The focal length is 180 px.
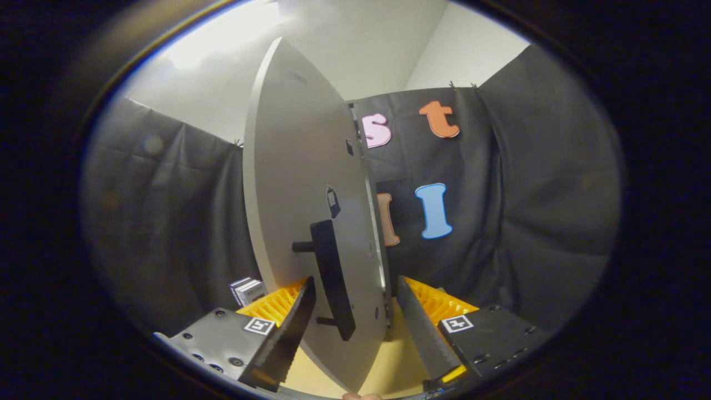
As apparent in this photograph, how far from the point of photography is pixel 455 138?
0.76 meters

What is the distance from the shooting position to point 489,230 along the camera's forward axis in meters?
0.74

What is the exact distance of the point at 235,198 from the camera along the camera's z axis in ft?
3.27

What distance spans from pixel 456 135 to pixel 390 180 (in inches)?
17.38

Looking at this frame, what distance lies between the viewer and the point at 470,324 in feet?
0.20

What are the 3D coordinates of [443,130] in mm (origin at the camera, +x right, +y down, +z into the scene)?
(418, -442, 768)

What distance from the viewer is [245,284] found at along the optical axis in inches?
25.39

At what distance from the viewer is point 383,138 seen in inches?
34.01

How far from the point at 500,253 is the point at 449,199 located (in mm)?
449

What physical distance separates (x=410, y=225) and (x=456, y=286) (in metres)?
0.50

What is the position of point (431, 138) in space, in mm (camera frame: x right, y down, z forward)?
(354, -388, 791)

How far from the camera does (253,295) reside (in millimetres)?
629

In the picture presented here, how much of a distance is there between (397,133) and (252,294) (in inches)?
44.52

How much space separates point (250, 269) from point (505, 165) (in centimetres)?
161.1

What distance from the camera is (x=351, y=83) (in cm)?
167.8

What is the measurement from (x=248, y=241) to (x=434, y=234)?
1.12 metres

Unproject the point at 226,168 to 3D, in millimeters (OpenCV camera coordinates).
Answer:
(-895, -302, 961)

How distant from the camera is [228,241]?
0.87 m

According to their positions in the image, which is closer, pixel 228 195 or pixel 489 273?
pixel 489 273

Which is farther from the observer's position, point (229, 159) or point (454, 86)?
point (229, 159)

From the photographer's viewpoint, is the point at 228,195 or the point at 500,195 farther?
the point at 228,195
